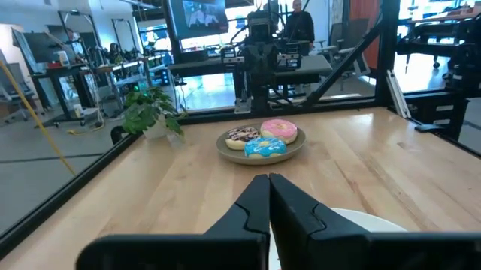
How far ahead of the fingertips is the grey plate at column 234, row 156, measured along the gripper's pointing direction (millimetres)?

349

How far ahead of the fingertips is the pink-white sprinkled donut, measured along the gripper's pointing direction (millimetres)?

393

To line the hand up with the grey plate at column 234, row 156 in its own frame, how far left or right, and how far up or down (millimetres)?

left 26 / down 147

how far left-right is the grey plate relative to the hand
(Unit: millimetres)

left 26

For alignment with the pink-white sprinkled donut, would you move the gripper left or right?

right

